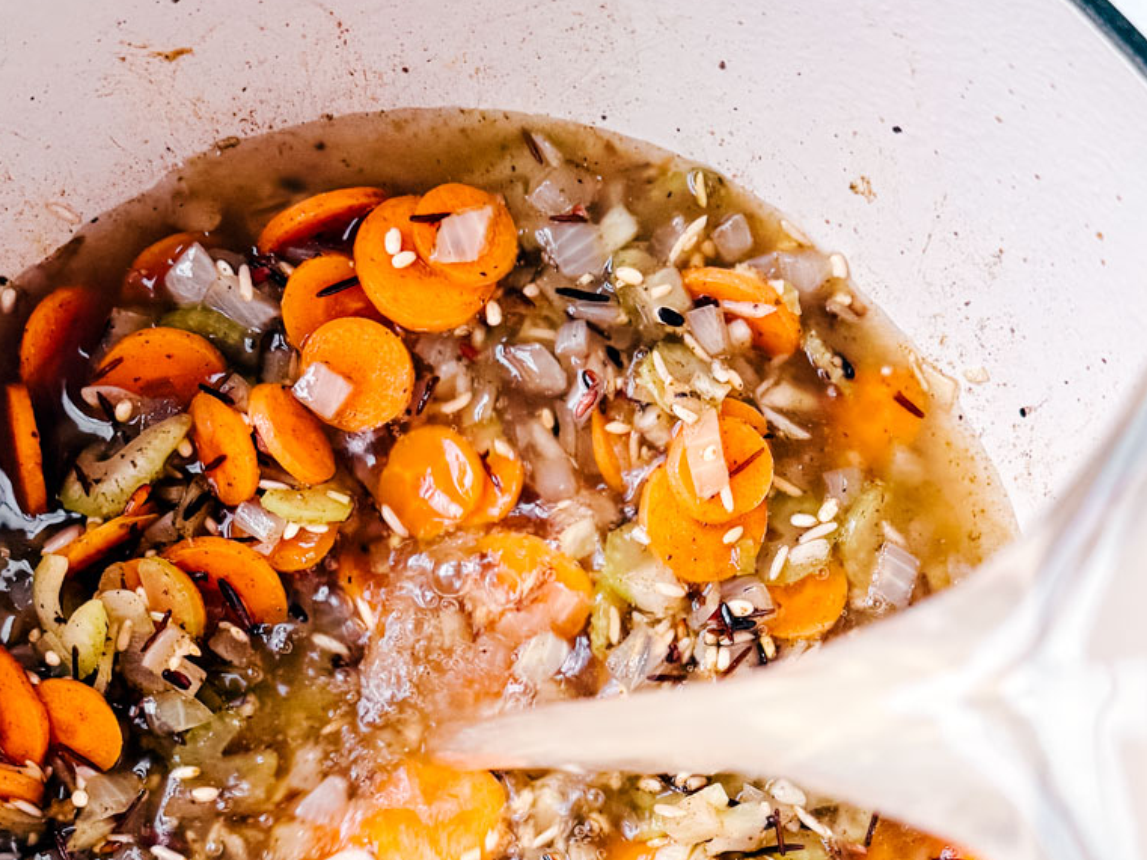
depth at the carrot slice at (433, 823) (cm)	37
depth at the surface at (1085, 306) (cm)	35
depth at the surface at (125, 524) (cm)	36
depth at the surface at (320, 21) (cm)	36
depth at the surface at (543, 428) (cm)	37
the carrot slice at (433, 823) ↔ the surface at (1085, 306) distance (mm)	130
